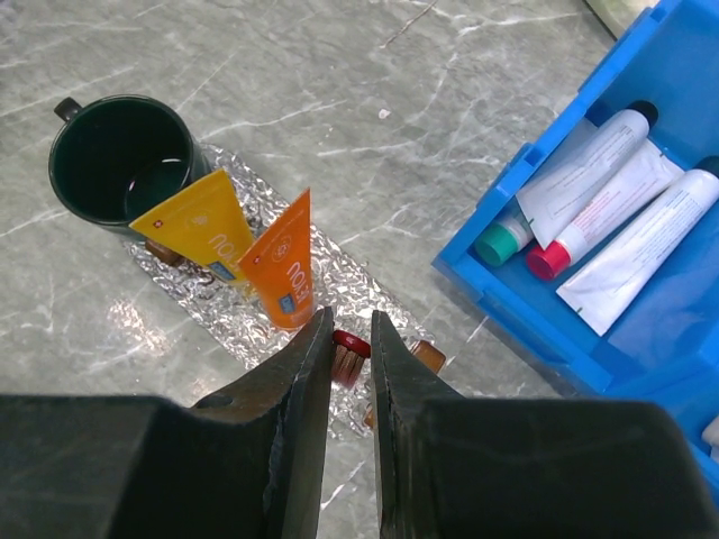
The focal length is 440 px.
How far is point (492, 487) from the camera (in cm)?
3.0
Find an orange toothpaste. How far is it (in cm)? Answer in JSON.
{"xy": [275, 264], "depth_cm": 20.4}
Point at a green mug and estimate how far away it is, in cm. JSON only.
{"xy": [124, 154], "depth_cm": 32.6}
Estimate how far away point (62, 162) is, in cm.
27.8
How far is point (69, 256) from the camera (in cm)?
35.1
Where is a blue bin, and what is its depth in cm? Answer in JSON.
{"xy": [657, 354], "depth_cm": 26.6}
